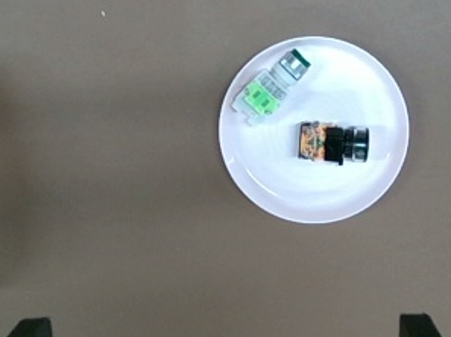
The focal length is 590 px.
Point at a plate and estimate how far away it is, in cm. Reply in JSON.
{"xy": [301, 193], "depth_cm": 59.8}
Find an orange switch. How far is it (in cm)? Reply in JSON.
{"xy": [333, 146], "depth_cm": 56.7}
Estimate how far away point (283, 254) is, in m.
0.61
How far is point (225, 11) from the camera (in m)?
0.59
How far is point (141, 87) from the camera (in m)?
0.60
